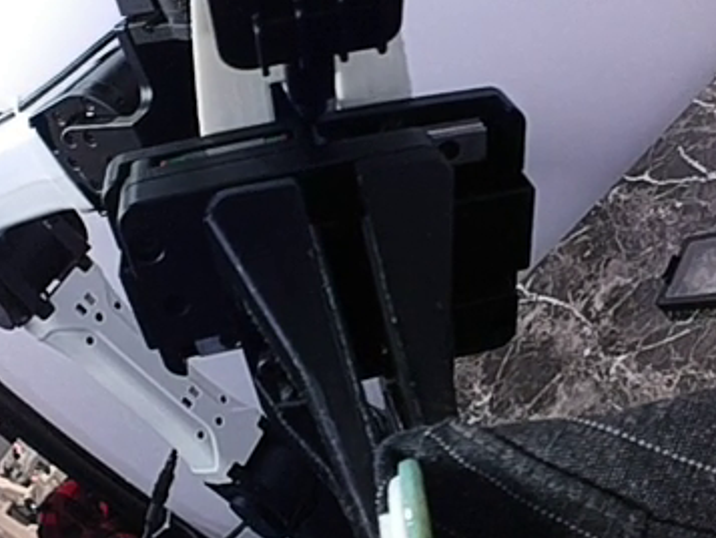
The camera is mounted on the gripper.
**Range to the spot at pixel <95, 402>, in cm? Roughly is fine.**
76 centimeters

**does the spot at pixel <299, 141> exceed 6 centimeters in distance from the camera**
yep

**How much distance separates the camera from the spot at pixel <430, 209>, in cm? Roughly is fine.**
14 centimeters

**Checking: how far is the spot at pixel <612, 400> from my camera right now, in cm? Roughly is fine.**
46 centimeters

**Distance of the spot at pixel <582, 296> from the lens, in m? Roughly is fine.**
0.59 meters

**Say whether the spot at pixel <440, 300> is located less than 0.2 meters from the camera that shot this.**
yep

